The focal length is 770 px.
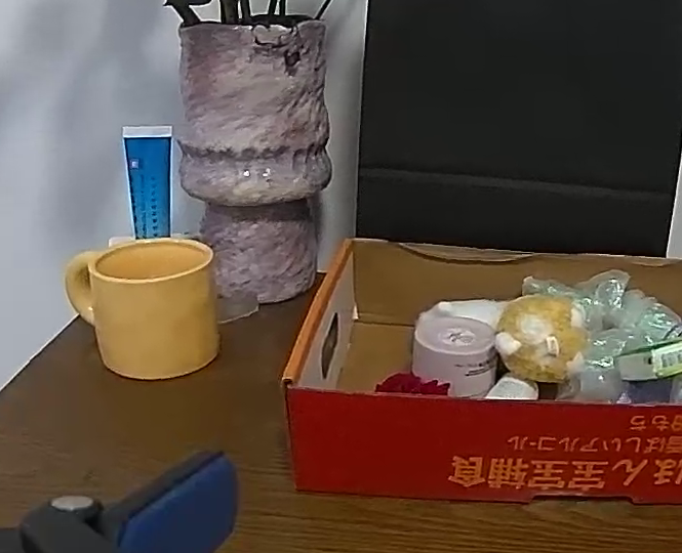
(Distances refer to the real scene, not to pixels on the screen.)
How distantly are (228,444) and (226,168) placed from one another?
0.242 metres

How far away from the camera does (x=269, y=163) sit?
2.021 feet

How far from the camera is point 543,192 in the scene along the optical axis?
58.1cm

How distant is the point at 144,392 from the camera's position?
527 millimetres

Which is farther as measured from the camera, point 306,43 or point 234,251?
point 234,251

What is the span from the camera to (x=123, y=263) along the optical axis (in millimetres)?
585

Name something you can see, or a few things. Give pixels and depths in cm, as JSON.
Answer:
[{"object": "wooden counter", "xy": [101, 452], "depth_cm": 45.7}, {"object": "red cardboard box", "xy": [577, 452], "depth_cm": 38.4}, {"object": "black paper bag", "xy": [531, 83], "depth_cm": 55.7}, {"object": "yellow mug", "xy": [152, 310], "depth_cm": 52.5}, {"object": "pink jar", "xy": [456, 351], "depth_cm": 47.4}, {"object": "yellow plush toy", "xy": [542, 336], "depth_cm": 45.7}]

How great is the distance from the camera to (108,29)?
0.722m

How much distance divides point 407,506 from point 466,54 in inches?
13.21

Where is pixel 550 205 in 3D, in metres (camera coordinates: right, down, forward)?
(0.163, -0.056, 0.584)

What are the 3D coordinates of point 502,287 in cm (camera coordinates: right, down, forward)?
(12.6, 0.9, 59.3)

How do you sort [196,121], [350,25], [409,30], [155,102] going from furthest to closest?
[155,102]
[350,25]
[196,121]
[409,30]

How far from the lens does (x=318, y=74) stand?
62.2 centimetres

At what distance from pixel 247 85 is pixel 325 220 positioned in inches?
7.45

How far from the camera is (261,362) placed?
1.878ft

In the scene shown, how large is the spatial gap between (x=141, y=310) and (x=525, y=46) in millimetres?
341

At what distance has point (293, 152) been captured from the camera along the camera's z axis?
622 mm

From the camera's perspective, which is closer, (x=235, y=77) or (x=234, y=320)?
(x=235, y=77)
